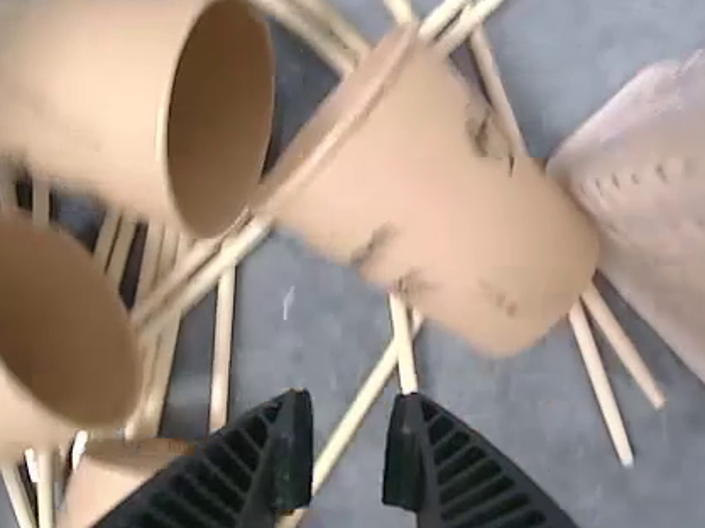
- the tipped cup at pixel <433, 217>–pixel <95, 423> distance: 113 millimeters
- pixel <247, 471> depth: 111 millimeters
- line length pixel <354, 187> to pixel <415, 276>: 33 millimeters
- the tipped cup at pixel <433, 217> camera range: 202 millimeters
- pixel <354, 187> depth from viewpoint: 199 millimeters
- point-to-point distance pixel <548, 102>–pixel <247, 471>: 204 millimeters
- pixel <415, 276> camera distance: 213 millimeters
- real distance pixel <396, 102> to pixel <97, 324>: 132 millimeters
